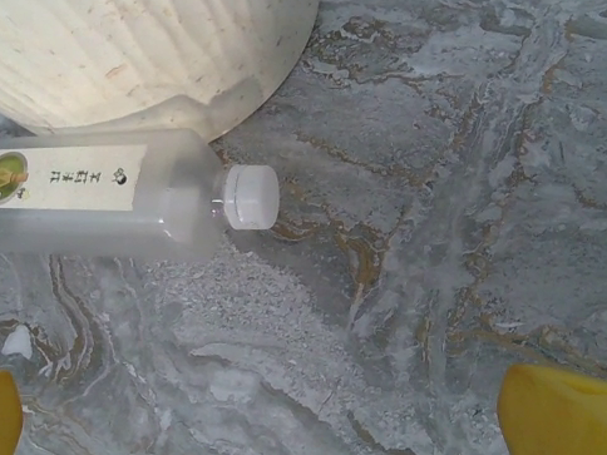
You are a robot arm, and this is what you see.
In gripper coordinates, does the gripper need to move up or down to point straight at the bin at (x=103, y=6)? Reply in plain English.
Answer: For pointing at the bin at (x=103, y=6), the required vertical shift in the gripper's own frame is up.
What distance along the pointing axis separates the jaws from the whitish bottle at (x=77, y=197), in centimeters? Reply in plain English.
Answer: The forward offset of the whitish bottle at (x=77, y=197) from the gripper's fingertips along the gripper's axis is 13.9 centimeters.
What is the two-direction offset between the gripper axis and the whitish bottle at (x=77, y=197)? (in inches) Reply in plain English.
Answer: In the tool frame, pointing the fingers straight at the whitish bottle at (x=77, y=197) calls for a shift of 3.3 inches left and 0.8 inches down.
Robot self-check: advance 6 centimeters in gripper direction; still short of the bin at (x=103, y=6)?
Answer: yes
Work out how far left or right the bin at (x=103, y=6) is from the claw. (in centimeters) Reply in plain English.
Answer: The side-to-side move that centers the gripper on the bin at (x=103, y=6) is 5.7 centimeters left.
